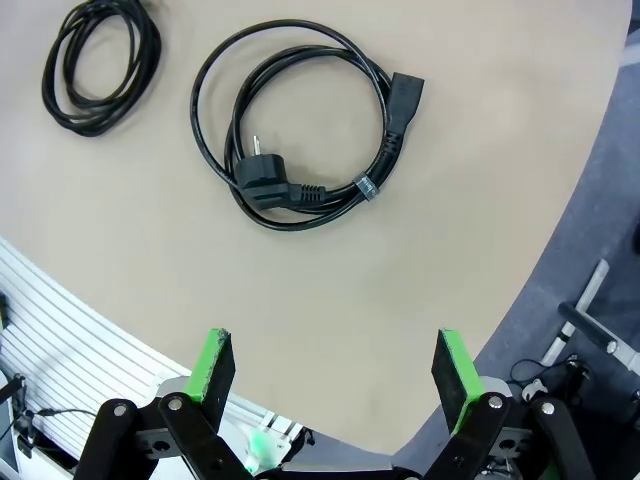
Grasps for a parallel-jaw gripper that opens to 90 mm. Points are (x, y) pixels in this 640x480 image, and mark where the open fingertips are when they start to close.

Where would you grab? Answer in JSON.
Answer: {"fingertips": [[227, 205], [289, 138]]}

